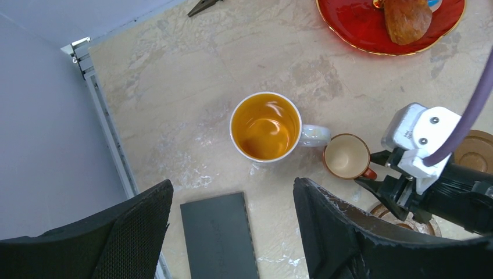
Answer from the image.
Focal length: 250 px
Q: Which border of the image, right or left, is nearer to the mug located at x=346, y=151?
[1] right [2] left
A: 1
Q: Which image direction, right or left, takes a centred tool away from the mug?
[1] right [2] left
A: 2
